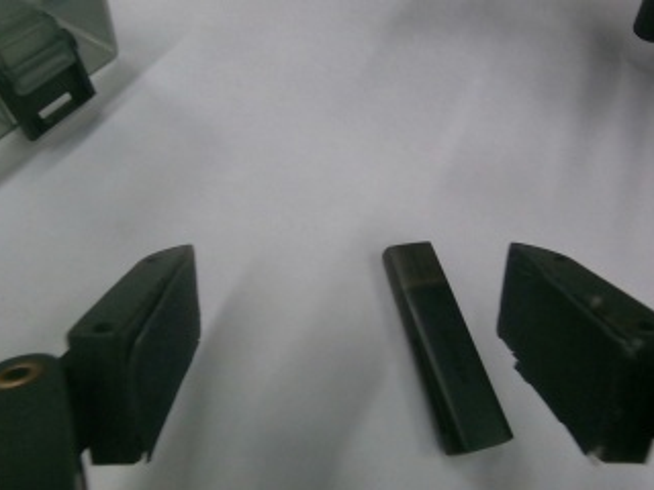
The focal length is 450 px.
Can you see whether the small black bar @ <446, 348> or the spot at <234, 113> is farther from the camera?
the spot at <234, 113>
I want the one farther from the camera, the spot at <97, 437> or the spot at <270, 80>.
the spot at <270, 80>
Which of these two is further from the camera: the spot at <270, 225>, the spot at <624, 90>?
the spot at <624, 90>
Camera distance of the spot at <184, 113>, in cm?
15.9 centimetres
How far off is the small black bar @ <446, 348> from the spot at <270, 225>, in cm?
6.5 centimetres
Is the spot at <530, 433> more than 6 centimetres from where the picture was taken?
yes
